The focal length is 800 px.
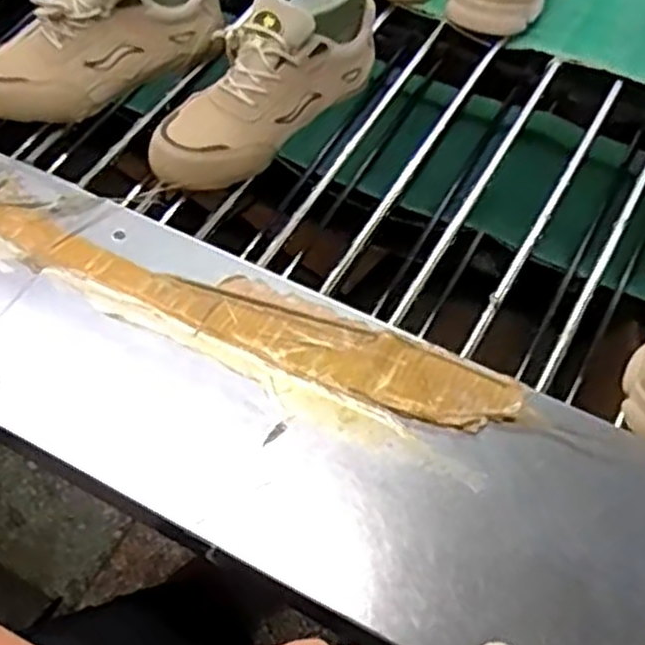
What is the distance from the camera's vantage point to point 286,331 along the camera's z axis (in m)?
0.682

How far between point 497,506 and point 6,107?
628 mm

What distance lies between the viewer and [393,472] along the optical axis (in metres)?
0.611

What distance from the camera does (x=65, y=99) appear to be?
33.14 inches

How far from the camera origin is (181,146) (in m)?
0.787

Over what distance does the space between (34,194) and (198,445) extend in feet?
1.041

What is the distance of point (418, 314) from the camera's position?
4.010 feet

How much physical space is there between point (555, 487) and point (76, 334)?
1.337 feet

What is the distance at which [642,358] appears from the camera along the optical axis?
2.282 ft

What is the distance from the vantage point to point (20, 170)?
778 mm

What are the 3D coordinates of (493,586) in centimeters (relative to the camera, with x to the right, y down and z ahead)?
(12.1, 18.9, 56.3)

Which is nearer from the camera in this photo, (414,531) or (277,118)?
(414,531)

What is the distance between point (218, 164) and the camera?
799mm

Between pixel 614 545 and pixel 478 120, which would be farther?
pixel 478 120

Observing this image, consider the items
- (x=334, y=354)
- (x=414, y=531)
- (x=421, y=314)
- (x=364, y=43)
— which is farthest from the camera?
(x=421, y=314)

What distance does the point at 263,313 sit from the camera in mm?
693

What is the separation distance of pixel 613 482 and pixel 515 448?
79mm

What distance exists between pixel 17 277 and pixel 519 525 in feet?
1.557

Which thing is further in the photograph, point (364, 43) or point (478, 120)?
point (478, 120)

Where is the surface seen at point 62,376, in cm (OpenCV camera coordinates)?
(-21.6, 4.6, 65.3)

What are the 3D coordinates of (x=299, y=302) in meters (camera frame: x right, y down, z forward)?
(-0.021, -0.016, 0.703)

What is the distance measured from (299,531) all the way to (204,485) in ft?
0.264

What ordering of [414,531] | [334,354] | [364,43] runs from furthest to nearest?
[364,43] > [334,354] > [414,531]
